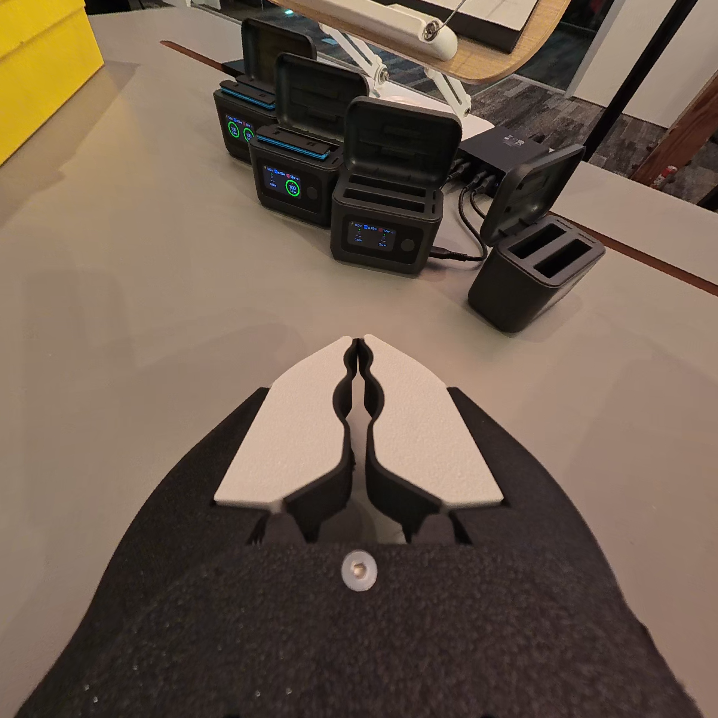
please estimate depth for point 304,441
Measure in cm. 7.7
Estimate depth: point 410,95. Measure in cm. 44.0
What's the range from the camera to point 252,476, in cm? 6.8
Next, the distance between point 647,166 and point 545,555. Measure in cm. 272.9
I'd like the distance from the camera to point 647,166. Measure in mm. 1818
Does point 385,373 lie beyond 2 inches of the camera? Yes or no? Yes.
